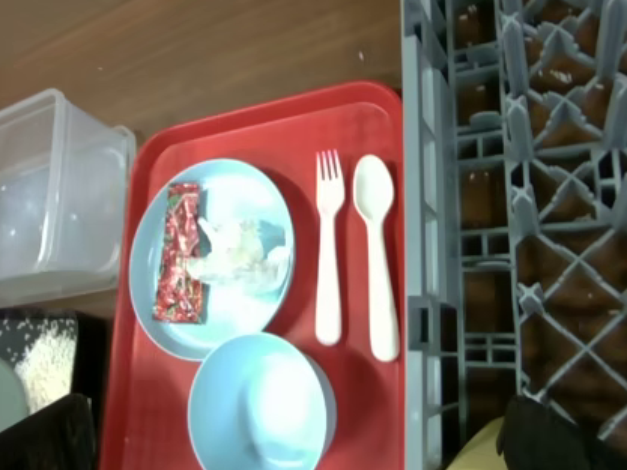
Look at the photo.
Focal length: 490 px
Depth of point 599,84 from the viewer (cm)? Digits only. 33.1
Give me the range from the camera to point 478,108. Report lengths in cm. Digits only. 36.8
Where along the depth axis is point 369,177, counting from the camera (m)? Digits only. 0.392
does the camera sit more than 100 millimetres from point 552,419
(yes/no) no
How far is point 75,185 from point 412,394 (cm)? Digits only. 37.2
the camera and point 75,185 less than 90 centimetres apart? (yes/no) yes
